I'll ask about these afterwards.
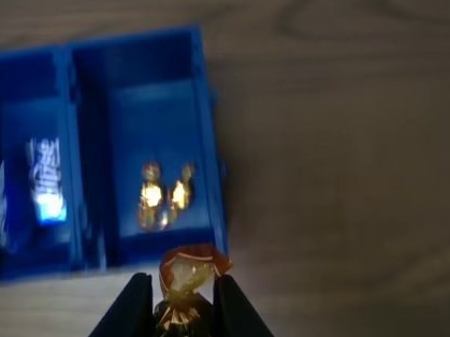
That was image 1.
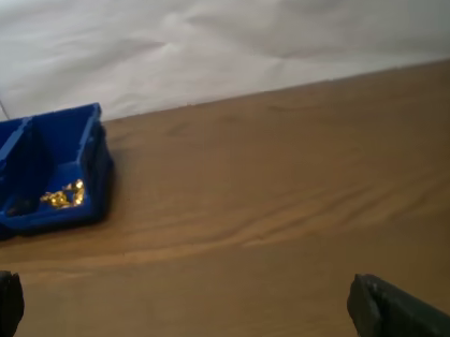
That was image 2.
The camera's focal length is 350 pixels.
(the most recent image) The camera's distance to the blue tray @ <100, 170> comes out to 0.400m.
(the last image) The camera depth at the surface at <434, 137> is 0.456m.
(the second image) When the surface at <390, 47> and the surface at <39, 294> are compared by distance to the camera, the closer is the surface at <39, 294>.
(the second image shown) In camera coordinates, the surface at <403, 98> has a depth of 0.555m.
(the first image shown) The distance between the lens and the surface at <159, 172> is 0.302m.
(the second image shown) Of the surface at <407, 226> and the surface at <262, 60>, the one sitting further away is the surface at <262, 60>.
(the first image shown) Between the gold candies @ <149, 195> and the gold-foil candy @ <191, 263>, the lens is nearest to the gold-foil candy.
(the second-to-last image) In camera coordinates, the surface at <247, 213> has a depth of 0.307m.
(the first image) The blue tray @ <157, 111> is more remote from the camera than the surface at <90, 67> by 0.053m.
